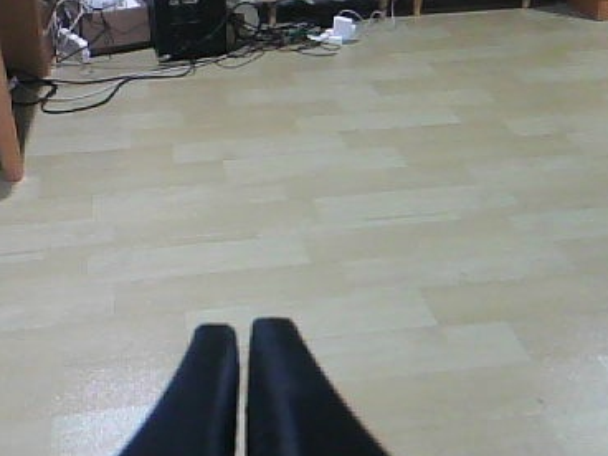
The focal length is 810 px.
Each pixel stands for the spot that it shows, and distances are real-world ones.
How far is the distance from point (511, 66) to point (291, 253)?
136.7 centimetres

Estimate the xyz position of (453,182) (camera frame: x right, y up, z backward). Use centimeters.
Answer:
(37.3, 11.5, -207.5)

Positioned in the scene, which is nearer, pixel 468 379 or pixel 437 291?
pixel 468 379

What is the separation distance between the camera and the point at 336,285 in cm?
169.3

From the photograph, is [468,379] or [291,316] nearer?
[468,379]

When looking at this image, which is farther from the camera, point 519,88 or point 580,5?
point 580,5

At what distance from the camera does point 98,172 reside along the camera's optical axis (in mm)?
2121

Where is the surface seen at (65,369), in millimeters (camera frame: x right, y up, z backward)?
(-431, -255, -1466)

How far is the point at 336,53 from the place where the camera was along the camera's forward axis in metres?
2.91

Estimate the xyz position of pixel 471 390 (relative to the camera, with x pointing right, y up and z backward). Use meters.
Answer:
(0.282, -0.275, -1.437)

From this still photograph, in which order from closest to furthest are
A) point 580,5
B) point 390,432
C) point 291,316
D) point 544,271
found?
1. point 390,432
2. point 291,316
3. point 544,271
4. point 580,5

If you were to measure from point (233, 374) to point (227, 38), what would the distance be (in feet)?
9.45

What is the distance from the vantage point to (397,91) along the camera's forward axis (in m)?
2.59

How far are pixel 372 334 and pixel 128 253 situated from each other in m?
0.58

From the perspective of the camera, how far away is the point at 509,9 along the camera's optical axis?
11.018 ft

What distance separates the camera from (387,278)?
171.8 cm

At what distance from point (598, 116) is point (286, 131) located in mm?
911

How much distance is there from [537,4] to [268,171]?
1.83 m

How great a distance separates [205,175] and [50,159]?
44.5 centimetres

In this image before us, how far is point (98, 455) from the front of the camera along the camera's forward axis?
51.17 inches

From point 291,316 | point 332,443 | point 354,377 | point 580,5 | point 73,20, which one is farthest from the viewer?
point 580,5

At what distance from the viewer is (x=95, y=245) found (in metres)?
1.82

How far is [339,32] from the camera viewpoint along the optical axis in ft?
9.83
